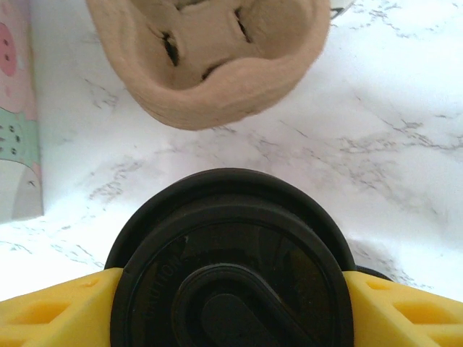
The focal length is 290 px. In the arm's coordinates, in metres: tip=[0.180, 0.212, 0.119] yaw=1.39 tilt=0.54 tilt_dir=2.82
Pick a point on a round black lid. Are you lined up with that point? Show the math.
Round black lid: at (231, 275)
Going straight down, the gripper lands at: (232, 284)
Error right in the image ≈ -0.001 m
Error up in the image ≈ 0.007 m
Image right, in the arm's axes = (cos(yaw), sin(yaw)) = (cos(1.39), sin(1.39)) = (0.180, 0.984)
Image up, in the arm's axes = (-sin(yaw), cos(yaw)) = (-0.984, 0.180)
Move = error right · image right + error up · image up = -0.001 · (0.180, 0.984) + 0.007 · (-0.984, 0.180) = (-0.007, 0.000) m
New position = tip + move = (0.180, 0.212) + (-0.007, 0.000) = (0.173, 0.212) m
Distance to move = √((-0.007)² + 0.000²) = 0.007 m
Lined up (within 0.02 m)? 0.007 < 0.02, so yes
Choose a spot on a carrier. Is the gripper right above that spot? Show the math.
Carrier: at (210, 58)
Going straight down, the gripper lands at: (232, 284)
Error right in the image ≈ -0.008 m
Error up in the image ≈ 0.111 m
Image right, in the arm's axes = (cos(yaw), sin(yaw)) = (cos(1.39), sin(1.39)) = (0.180, 0.984)
Image up, in the arm's axes = (-sin(yaw), cos(yaw)) = (-0.984, 0.180)
Move = error right · image right + error up · image up = -0.008 · (0.180, 0.984) + 0.111 · (-0.984, 0.180) = (-0.111, 0.012) m
New position = tip + move = (0.180, 0.212) + (-0.111, 0.012) = (0.069, 0.224) m
Distance to move = √((-0.111)² + 0.012²) = 0.112 m
Lined up (within 0.02 m)? 0.112 ≥ 0.02, so no
